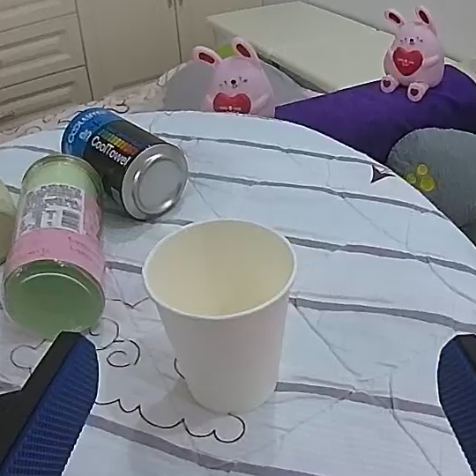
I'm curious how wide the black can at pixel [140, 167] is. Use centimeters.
5.9
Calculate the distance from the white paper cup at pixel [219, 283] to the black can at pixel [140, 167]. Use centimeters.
15.0
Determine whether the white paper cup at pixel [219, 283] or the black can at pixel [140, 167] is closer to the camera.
white paper cup
